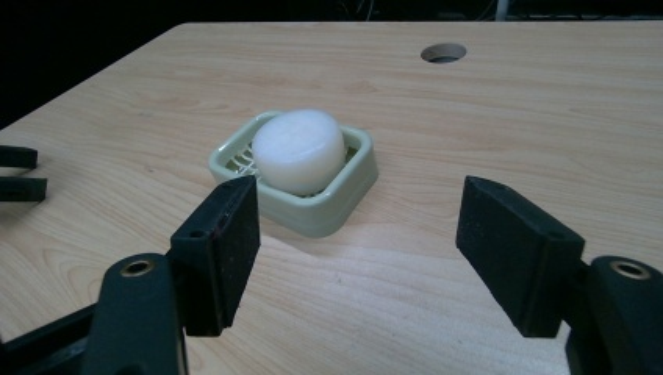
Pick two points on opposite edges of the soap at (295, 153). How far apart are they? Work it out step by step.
Actual size: about 6.6 cm
Edges: (252, 153), (346, 153)
Apparent size = 346 - 252 = 94 px
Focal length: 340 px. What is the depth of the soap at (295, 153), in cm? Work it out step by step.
Depth = focal length * actual size / apparent size = 340 * 6.6 / 94 = 23.9 cm
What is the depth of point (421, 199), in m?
0.244
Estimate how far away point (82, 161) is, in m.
0.381
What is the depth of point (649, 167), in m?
0.224
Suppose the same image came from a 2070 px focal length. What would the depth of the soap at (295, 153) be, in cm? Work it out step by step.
Depth = focal length * actual size / apparent size = 2070 * 6.6 / 94 = 145.3 cm
